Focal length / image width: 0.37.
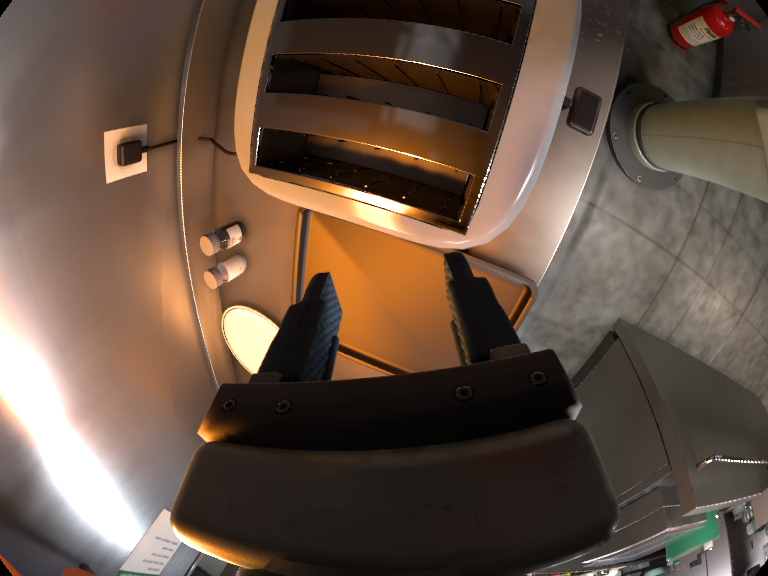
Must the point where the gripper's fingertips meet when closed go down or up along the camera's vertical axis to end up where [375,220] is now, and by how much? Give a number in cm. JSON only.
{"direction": "up", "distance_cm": 4.6}

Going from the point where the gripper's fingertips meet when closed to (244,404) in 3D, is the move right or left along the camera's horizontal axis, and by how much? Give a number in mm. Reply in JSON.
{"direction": "left", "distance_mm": 40}

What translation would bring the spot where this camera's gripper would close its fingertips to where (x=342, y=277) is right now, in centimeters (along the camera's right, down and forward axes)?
(-7.1, -1.5, 30.8)

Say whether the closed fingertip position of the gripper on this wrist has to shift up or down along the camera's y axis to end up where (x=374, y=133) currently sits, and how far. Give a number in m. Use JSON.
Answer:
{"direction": "up", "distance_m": 0.099}

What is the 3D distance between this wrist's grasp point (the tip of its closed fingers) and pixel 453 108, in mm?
166

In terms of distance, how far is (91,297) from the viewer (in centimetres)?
27.8

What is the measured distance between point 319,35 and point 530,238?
333mm

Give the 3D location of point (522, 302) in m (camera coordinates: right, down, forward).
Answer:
(0.201, 0.021, 0.377)

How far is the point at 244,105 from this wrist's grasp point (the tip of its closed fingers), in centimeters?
19.2

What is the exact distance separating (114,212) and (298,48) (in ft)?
1.261

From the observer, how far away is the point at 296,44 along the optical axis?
14.5 centimetres

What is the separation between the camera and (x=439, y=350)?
470 mm

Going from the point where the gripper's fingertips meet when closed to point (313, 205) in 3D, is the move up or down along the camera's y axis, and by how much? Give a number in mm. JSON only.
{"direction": "up", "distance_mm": 62}

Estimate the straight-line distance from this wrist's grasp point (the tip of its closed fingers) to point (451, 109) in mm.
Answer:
165

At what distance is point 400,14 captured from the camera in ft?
0.527

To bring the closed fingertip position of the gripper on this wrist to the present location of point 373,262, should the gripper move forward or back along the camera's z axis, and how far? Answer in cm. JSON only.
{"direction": "forward", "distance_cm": 27.7}

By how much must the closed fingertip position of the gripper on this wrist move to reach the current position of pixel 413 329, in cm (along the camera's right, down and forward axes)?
(4.6, 7.1, 31.3)

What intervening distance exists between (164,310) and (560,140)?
729 millimetres

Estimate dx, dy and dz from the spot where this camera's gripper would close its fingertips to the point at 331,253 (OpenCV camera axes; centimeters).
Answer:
(-8.7, -5.3, 29.3)

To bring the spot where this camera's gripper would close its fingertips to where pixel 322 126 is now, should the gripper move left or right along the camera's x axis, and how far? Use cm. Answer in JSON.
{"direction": "left", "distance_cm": 4.6}
